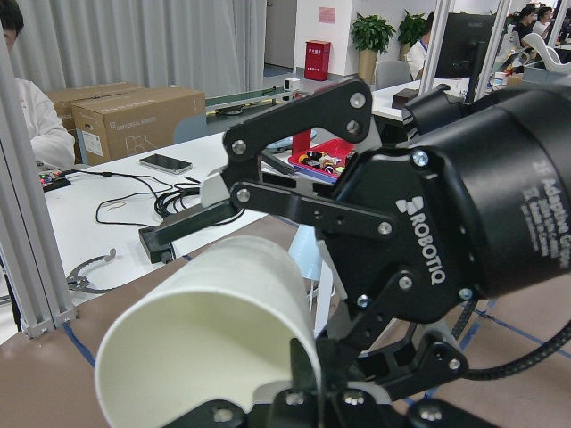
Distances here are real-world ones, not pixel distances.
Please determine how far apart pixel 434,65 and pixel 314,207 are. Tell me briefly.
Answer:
Looks like 125.0 centimeters.
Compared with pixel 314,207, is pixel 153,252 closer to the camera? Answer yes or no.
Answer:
No.
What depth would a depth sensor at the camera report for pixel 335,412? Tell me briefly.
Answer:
11.1 centimeters or so.
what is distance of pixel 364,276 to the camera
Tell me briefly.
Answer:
About 17.5 centimeters from the camera.
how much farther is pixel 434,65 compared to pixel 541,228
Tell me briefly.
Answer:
By about 110.2 centimeters.
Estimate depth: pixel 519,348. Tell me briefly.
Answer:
Looks like 61.8 centimeters.
